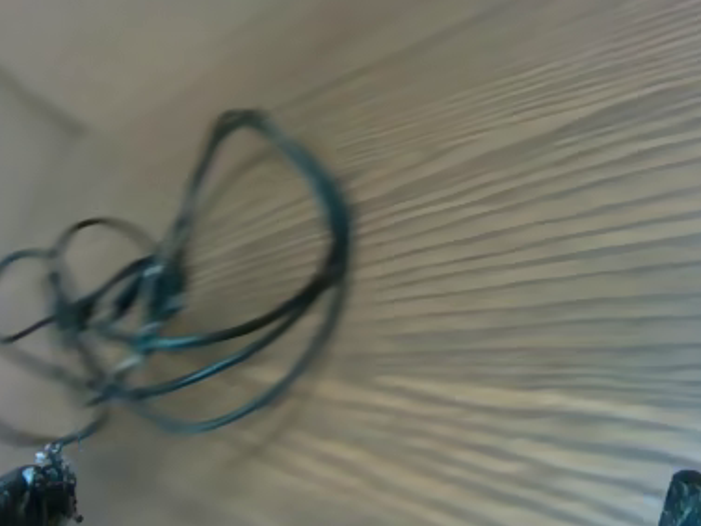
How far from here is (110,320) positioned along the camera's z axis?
503 millimetres

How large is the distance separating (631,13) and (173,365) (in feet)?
1.044

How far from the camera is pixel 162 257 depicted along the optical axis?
1.602 ft

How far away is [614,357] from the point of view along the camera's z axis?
185 millimetres

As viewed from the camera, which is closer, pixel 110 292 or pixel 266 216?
pixel 266 216

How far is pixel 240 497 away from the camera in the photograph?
0.279 m

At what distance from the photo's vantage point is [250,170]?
45.7cm

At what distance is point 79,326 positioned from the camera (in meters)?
0.548

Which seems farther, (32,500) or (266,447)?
(266,447)

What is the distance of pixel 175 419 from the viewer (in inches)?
13.95

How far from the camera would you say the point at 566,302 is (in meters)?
0.207

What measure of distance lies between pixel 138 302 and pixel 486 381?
33.7cm

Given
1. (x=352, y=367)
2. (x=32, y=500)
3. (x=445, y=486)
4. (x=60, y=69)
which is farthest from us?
(x=60, y=69)

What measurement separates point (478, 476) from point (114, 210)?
0.565 meters

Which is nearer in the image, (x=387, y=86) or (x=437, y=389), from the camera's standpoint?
(x=437, y=389)

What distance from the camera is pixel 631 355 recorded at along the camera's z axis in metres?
0.181

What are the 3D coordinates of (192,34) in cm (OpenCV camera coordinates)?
(-18.3, -26.5, 71.4)

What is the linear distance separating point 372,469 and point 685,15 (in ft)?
0.703

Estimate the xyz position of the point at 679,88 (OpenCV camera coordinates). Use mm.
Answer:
(120, -64, 217)

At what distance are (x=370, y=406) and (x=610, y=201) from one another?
0.402 feet

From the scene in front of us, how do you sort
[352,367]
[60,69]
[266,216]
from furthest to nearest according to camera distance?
[60,69] > [266,216] > [352,367]

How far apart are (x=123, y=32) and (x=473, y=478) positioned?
733mm

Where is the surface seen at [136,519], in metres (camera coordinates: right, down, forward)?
(-0.117, 0.141, 0.332)
